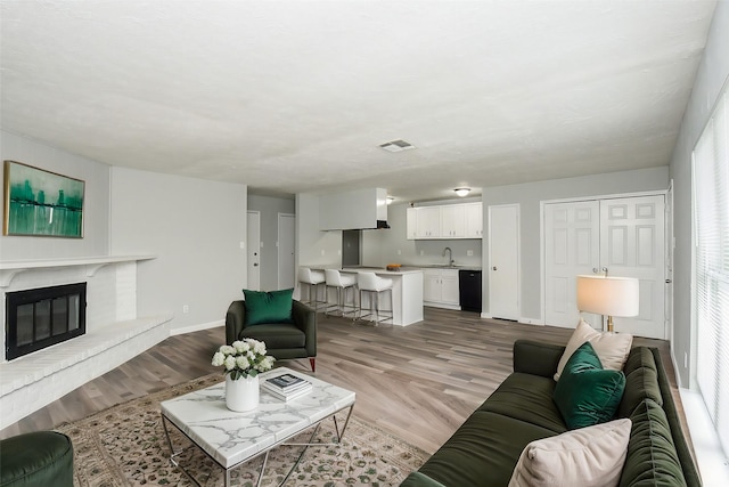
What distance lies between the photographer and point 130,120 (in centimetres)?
296

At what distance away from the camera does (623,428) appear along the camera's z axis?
110 centimetres

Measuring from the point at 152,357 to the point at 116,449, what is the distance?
6.90ft

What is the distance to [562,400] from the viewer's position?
6.06 ft

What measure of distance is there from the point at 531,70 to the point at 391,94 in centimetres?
88

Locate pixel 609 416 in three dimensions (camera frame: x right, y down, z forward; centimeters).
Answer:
(112, 79, 162)

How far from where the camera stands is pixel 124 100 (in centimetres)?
257

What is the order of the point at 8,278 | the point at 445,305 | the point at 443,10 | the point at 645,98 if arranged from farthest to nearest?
1. the point at 445,305
2. the point at 8,278
3. the point at 645,98
4. the point at 443,10

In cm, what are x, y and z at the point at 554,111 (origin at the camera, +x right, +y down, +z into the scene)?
(149, -104, 281)

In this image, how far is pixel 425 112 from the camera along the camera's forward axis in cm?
282

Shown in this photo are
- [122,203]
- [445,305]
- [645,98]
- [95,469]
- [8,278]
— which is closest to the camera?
[95,469]

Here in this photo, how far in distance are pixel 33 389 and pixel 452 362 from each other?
384 centimetres

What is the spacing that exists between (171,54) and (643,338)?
624cm

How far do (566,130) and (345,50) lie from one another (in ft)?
7.76

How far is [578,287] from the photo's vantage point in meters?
2.73

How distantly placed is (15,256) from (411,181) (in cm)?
486

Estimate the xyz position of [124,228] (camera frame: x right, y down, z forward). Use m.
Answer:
(-3.20, -0.20, 4.76)

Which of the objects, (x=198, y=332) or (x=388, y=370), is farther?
(x=198, y=332)

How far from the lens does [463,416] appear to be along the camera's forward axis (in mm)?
2732

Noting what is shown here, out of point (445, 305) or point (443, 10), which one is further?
point (445, 305)

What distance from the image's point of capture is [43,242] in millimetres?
3654

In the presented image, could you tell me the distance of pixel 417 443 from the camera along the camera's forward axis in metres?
2.37

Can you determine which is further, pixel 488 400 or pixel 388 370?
pixel 388 370
